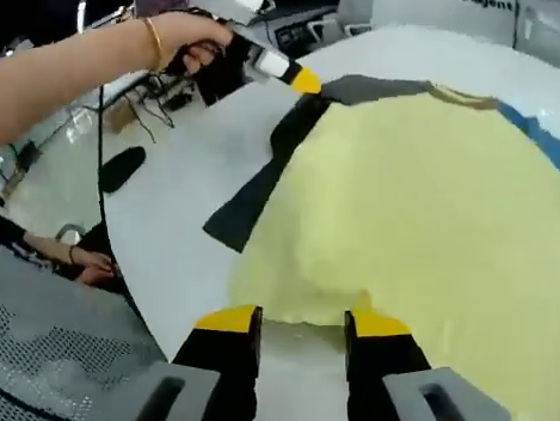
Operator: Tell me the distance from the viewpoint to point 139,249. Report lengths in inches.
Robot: Roughly 9.4 inches
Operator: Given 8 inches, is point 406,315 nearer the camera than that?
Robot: Yep
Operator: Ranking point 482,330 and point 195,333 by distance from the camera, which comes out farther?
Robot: Point 482,330
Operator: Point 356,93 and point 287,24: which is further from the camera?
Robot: Point 287,24
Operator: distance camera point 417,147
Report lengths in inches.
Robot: Roughly 9.3 inches
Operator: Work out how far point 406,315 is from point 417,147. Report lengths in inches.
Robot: Roughly 7.1 inches
